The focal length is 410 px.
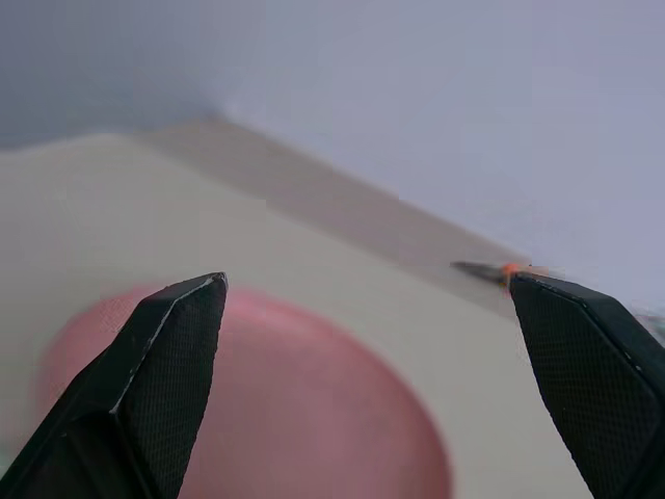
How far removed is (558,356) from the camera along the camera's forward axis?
7.9 centimetres

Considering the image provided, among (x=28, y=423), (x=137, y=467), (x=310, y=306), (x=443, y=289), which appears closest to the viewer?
(x=137, y=467)

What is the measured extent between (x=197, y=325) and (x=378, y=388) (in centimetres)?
18.9

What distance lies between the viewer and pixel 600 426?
0.067 metres

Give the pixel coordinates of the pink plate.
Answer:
(313, 417)

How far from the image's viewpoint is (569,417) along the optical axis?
0.075 metres

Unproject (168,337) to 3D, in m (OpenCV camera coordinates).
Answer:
(-0.028, 0.014, 0.069)

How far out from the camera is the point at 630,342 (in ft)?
0.209

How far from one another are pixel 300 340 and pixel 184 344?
0.654 feet

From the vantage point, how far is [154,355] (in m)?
0.064

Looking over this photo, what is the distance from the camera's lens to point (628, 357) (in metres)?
0.061

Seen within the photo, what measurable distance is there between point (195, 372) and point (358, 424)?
0.559 ft

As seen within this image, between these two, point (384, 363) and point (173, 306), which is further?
point (384, 363)

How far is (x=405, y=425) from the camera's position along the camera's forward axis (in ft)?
0.763

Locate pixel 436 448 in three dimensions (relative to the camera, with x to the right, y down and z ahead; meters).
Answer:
(0.057, 0.109, 0.226)

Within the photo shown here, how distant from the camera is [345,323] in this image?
301 millimetres

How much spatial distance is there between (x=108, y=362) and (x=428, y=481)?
197 mm
